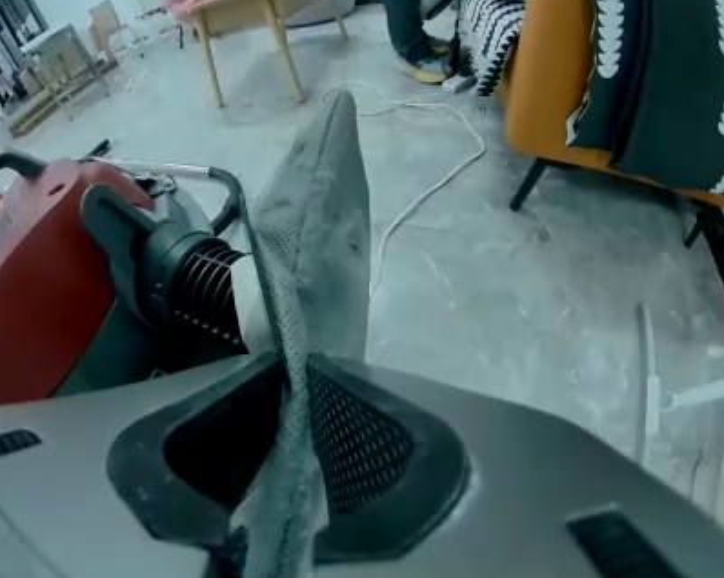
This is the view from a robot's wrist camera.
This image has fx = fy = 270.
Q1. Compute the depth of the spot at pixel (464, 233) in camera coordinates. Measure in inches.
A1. 23.5in.

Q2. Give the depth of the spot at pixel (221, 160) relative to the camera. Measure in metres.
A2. 0.747m.

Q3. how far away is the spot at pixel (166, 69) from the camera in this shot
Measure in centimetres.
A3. 140.2cm.

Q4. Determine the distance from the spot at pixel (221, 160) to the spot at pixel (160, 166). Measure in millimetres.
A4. 247mm.

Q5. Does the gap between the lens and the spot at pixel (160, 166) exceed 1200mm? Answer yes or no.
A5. No.

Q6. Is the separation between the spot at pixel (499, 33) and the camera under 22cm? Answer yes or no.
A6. No.

